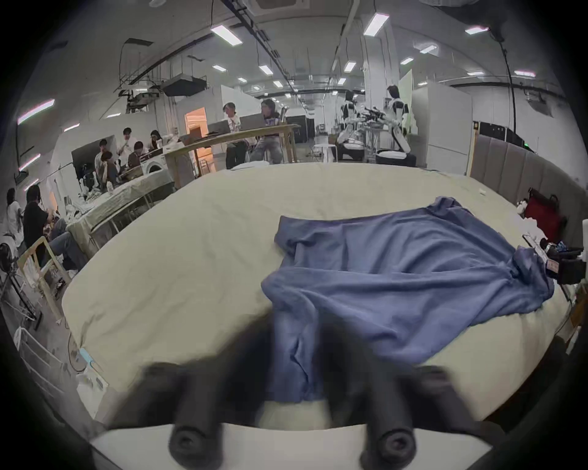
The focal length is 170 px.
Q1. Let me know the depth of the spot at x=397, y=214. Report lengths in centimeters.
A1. 37 centimeters

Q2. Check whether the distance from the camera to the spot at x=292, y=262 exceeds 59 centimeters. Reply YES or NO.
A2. NO

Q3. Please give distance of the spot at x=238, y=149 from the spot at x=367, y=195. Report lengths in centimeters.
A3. 251 centimeters

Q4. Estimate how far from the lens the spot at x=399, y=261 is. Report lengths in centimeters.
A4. 25 centimeters

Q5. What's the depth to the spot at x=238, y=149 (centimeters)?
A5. 241 centimeters

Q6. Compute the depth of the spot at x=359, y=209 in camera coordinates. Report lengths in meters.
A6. 0.44 meters

